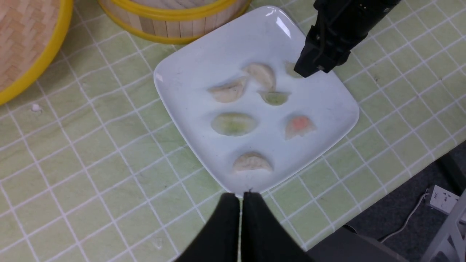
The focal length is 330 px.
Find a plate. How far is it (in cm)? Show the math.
Pixel: (261, 38)
Edges: (207, 34), (304, 167)
Span in pixels = √((304 − 207)² + (167 − 34)²) = 165 px
Physical span ≈ 23.7 cm
Depth = focal length × physical span / span in pixels = 330 × 23.7 / 165 = 47.4 cm
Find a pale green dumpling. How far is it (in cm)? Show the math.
Pixel: (275, 98)
Edges: (262, 98), (287, 99)
Span in pixels = √((287 − 262)² + (99 − 98)²) = 25 px
Physical span ≈ 3.7 cm
Depth = focal length × physical span / span in pixels = 330 × 3.7 / 25 = 48.8 cm
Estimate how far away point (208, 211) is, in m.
0.434
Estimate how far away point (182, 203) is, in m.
0.432
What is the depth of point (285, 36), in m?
0.507
